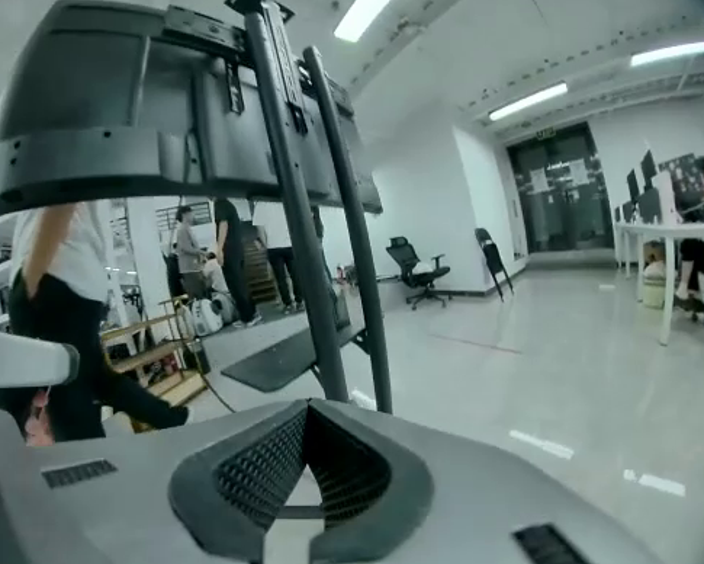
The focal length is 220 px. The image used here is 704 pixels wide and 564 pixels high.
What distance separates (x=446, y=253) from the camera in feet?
10.468

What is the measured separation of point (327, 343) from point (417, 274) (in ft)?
9.007

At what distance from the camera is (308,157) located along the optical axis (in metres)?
0.537

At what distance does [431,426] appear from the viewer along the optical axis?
0.935 metres

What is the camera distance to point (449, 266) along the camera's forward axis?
3.204 meters

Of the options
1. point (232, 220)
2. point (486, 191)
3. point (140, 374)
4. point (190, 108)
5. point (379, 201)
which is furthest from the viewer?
point (486, 191)

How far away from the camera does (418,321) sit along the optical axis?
97.08 inches

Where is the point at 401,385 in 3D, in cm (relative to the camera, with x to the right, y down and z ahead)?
(32.9, 65.3, 132.4)

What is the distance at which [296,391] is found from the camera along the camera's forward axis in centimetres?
138.2

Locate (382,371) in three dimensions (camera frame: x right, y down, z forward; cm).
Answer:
(8.8, 24.2, 57.8)

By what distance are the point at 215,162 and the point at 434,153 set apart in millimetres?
3428

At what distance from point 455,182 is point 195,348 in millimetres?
3747

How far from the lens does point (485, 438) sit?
0.785 metres

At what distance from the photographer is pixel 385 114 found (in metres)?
2.924

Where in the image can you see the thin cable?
(299,512)

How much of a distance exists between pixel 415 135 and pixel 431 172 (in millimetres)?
652

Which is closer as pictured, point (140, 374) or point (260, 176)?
point (260, 176)

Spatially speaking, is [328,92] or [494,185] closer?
[328,92]
